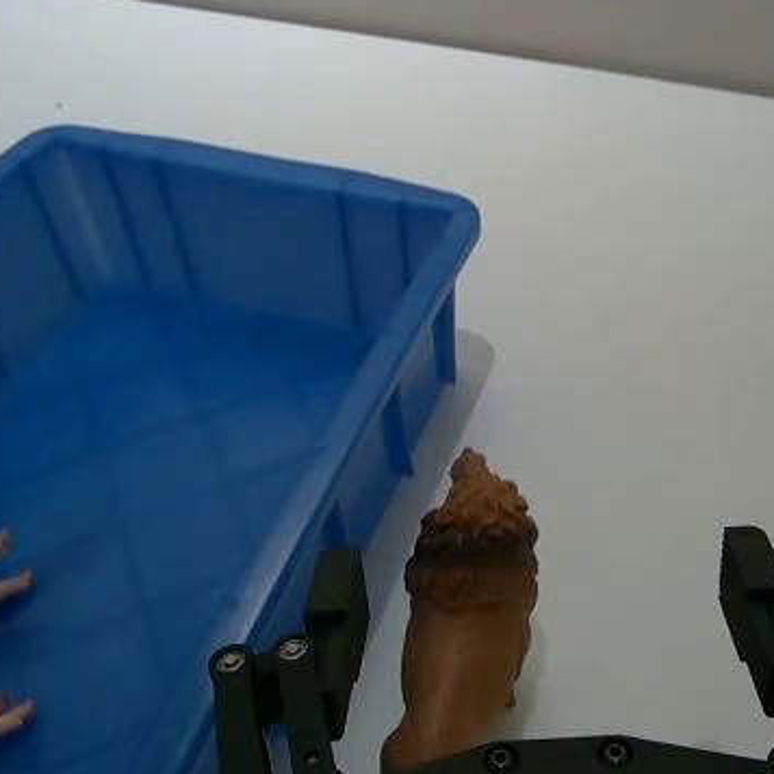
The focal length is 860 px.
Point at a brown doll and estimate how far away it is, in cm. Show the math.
Position in the image: (471, 569)
Edges: (412, 608), (528, 623)
Apparent size = √((528 − 412)² + (623 − 608)²) = 117 px
True size ≈ 2.9 cm
Depth = focal length × true size ÷ apparent size = 860 × 2.9 ÷ 117 = 21.3 cm
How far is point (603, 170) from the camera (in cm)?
44.6
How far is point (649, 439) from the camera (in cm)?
31.8
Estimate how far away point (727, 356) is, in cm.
34.9
